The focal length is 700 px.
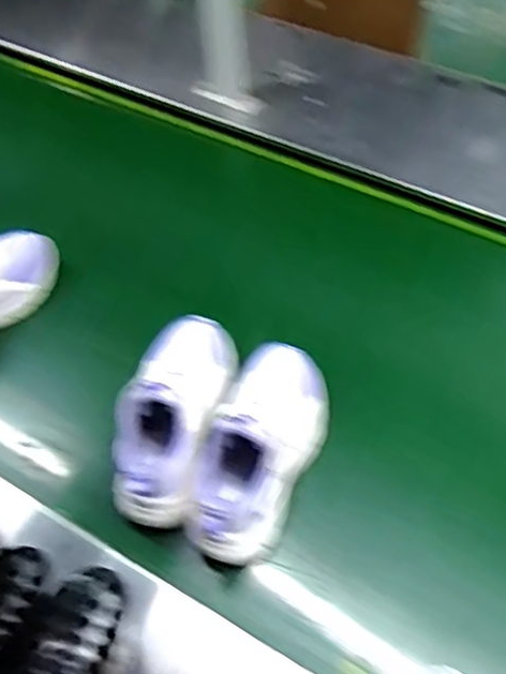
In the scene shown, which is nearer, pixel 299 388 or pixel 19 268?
pixel 299 388

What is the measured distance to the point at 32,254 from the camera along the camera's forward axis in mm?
882

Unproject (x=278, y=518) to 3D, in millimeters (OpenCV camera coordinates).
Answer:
(24, 174, 661)

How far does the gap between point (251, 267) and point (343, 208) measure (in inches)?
6.94

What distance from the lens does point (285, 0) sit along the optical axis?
5.742ft

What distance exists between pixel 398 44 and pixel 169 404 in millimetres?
1538

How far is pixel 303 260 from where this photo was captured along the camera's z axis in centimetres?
116.3

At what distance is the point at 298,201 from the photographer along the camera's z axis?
112.2cm

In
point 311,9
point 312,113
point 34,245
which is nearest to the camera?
point 34,245

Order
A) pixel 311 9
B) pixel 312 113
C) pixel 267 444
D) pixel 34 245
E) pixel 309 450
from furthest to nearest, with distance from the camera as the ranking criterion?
pixel 311 9, pixel 312 113, pixel 34 245, pixel 309 450, pixel 267 444

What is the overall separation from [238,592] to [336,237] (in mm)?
652

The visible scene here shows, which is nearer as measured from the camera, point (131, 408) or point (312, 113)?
point (131, 408)

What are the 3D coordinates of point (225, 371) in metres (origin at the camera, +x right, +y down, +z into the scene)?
(-0.029, 0.037, 0.733)

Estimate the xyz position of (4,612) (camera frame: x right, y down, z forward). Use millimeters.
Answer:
(-199, 221, 549)

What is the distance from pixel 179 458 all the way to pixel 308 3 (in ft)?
4.81

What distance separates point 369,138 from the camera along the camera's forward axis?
1.05 meters

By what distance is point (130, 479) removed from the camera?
0.61m

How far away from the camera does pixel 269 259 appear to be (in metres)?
1.15

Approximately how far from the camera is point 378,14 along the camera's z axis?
5.950 feet

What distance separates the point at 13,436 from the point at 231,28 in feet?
2.08

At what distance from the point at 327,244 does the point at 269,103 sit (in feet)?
0.83

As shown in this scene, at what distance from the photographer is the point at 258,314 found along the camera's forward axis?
1.18 metres

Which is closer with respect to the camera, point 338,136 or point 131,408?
point 131,408
